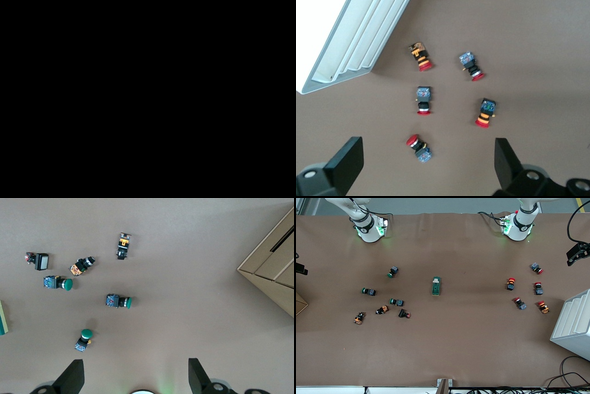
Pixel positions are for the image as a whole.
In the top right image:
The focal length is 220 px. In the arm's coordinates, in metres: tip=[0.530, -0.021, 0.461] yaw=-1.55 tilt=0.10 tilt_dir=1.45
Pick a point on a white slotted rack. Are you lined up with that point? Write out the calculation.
White slotted rack: pixel (343, 23)
Going straight down, the gripper lands at: (455, 75)
Gap right in the image ~ -0.176 m
Gap up in the image ~ 0.121 m
Image right, in the arm's axes = (cos(yaw), sin(yaw)) = (cos(-1.55), sin(-1.55)) = (0.021, -1.000)
Image up, in the arm's axes = (-sin(yaw), cos(yaw)) = (1.000, 0.021)
Move = gap right * image right + gap up * image up = -0.176 * (0.021, -1.000) + 0.121 * (1.000, 0.021) = (0.117, 0.179) m
Target = tip + move = (0.530, -0.021) + (0.117, 0.179) = (0.647, 0.158) m
Length of the move = sqrt(0.117**2 + 0.179**2) = 0.214 m
Lined up (within 0.02 m)? 0.214 >= 0.02, so no
